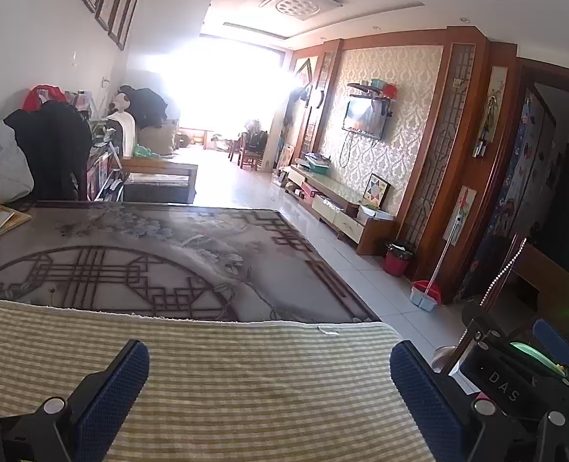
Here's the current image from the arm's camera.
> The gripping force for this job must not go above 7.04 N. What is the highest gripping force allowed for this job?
The highest gripping force allowed is 7.04 N.
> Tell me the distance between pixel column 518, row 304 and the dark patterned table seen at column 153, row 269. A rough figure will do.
12 ft
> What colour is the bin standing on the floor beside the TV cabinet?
Red
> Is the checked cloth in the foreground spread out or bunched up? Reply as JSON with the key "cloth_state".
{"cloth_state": "spread out"}
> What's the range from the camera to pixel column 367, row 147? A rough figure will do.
11 ft
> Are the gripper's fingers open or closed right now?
Wide open
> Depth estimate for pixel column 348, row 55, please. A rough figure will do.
12 ft
